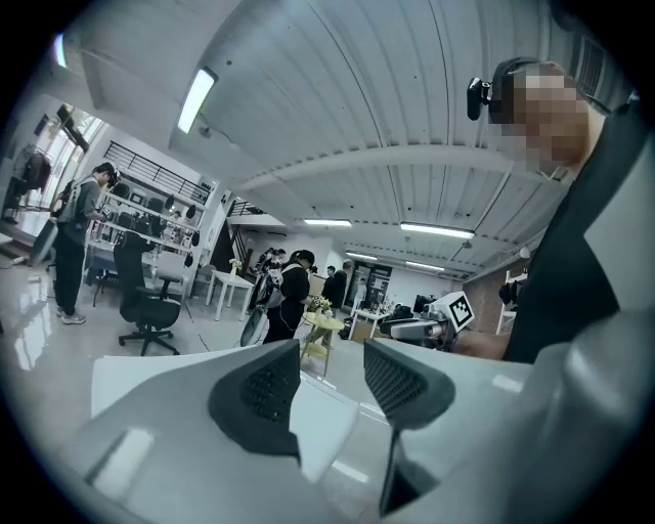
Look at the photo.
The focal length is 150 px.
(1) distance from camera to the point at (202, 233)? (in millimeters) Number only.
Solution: 2668
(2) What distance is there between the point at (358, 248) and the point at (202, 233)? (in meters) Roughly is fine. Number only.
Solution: 4.12
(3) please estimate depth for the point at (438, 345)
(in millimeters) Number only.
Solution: 256
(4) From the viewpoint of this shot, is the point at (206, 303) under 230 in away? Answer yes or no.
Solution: Yes.
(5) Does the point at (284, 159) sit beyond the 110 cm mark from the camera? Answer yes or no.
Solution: Yes.
